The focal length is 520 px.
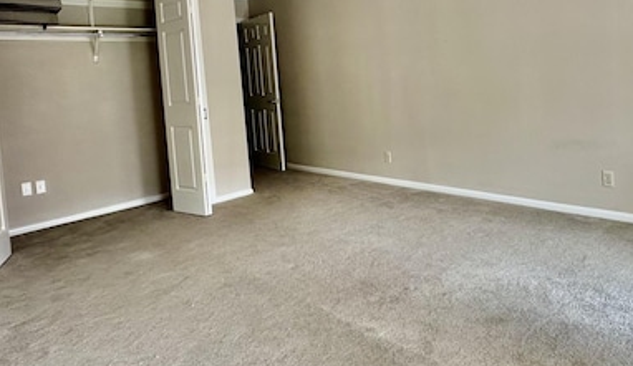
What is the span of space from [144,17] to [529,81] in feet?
12.8

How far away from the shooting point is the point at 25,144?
4.83 metres

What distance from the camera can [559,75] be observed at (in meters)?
3.86

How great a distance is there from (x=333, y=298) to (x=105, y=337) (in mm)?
1107

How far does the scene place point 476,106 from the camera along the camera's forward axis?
14.9 feet

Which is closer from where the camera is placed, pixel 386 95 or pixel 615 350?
pixel 615 350

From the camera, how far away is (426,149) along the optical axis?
16.8 ft

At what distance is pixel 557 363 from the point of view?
1.92 metres

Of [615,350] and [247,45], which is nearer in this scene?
[615,350]

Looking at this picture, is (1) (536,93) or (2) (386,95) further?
(2) (386,95)

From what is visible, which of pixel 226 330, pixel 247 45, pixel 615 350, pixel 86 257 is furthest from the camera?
pixel 247 45

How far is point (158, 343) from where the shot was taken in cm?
242

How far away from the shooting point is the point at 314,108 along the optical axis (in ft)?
21.3

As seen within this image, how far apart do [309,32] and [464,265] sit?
4.11 metres

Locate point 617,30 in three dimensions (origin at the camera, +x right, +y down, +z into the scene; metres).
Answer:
(2.12, -1.08, 3.47)

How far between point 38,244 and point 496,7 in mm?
4184

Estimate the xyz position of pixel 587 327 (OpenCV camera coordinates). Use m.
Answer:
(1.20, 0.64, 2.18)

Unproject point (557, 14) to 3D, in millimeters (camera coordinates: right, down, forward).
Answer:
(1838, -1287, 3781)

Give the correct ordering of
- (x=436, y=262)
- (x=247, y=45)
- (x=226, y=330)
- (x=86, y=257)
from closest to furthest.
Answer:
(x=226, y=330) → (x=436, y=262) → (x=86, y=257) → (x=247, y=45)

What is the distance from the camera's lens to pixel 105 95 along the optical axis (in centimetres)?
527

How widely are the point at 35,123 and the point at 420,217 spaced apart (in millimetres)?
3498

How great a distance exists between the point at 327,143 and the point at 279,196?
48.4 inches

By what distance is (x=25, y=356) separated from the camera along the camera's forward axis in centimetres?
241
